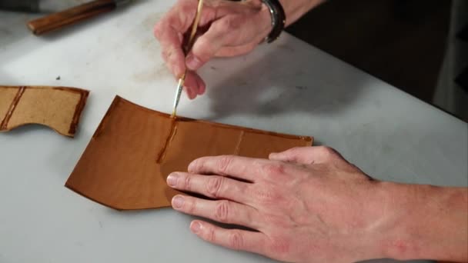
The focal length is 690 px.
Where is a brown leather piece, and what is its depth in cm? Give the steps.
Location: (158, 154)
Edges: (72, 172), (310, 138)
Size in pixels = √((310 - 72)² + (172 - 138)²) = 240 px
Real size ≈ 23.0 cm
Distance = focal length · real size / size in pixels = 690 · 23.0 / 240 = 66.1 cm
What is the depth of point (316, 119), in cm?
72.8
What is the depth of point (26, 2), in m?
0.803
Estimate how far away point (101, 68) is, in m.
0.748
